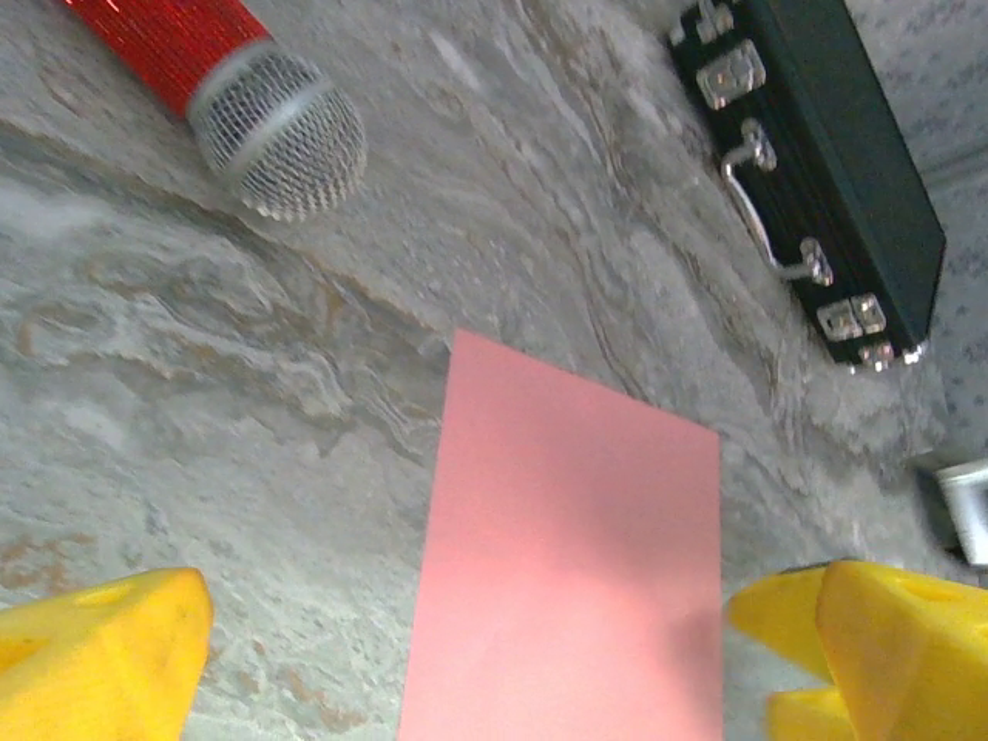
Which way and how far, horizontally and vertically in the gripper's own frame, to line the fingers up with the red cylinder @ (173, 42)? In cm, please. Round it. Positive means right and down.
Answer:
(-10, -8)
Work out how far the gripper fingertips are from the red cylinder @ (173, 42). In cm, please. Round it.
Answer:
18
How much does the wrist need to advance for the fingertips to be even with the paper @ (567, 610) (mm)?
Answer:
126
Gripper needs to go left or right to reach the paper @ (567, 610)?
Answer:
right
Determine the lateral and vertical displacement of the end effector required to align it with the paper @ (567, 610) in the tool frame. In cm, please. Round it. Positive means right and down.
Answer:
(3, 14)
